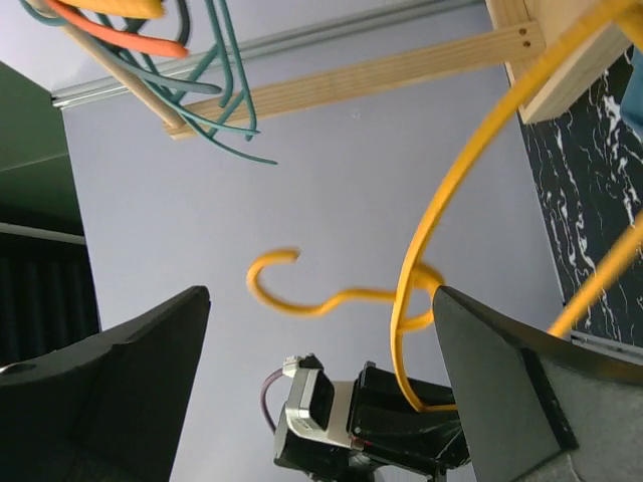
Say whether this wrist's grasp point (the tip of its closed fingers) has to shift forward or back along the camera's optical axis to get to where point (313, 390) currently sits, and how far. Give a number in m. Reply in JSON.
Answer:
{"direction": "forward", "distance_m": 0.172}

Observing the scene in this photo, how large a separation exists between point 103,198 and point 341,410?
0.78m

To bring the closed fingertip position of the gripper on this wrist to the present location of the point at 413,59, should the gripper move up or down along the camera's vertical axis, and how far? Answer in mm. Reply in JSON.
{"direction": "up", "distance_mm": 292}

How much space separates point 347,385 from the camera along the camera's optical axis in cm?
35.8

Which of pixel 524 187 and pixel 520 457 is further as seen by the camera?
pixel 524 187

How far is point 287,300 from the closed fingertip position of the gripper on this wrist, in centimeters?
68.1

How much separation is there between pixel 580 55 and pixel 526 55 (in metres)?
0.17

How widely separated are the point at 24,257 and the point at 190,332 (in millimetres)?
2383

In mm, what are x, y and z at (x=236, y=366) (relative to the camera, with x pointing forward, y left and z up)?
(829, 188, -255)

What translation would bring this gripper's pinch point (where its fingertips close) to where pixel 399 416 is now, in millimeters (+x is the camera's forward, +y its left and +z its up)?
(168, -62, -119)

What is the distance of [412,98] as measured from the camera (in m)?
0.81

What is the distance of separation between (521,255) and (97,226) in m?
0.91

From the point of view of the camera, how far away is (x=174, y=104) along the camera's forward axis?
309 mm

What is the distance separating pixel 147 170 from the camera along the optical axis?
862 mm

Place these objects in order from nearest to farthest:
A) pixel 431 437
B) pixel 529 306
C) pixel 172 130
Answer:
pixel 431 437
pixel 172 130
pixel 529 306

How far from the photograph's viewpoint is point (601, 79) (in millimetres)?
466

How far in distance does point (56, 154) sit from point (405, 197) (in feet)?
4.82

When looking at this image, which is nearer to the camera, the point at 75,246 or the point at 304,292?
the point at 304,292

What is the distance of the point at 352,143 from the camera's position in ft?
2.67

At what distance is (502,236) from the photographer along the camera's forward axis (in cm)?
77.9

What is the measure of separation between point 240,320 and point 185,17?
0.67 meters

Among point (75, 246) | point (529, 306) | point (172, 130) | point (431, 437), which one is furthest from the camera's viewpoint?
point (75, 246)

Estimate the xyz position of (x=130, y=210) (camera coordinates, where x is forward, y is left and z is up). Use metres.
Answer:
(0.866, 0.433, 0.077)

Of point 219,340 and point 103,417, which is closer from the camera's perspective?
point 103,417

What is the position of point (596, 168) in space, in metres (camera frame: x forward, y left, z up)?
(0.508, -0.353, 0.101)

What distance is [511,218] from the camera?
30.62 inches

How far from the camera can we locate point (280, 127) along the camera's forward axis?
830 millimetres
